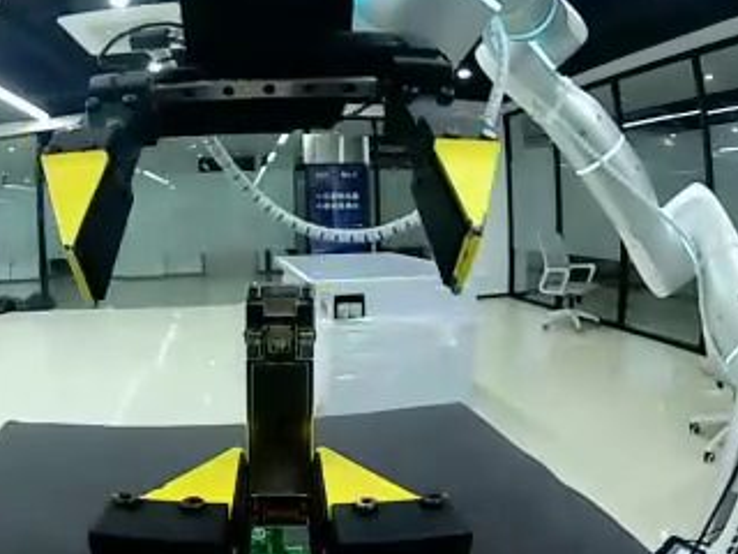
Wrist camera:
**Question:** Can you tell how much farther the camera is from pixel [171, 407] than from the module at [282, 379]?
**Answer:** The depth gap between the module at [282, 379] and the farther pixel [171, 407] is 2.46 metres.

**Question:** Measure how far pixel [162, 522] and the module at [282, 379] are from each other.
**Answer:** The Euclidean distance from pixel [162, 522] to the module at [282, 379] measures 0.05 metres.

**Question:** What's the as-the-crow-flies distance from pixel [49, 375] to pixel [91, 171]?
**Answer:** The Euclidean distance from pixel [49, 375] to pixel [91, 171] measures 3.59 metres.

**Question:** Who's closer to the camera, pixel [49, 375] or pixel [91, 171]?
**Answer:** In the depth comparison of pixel [49, 375] and pixel [91, 171], the closer one is pixel [91, 171].

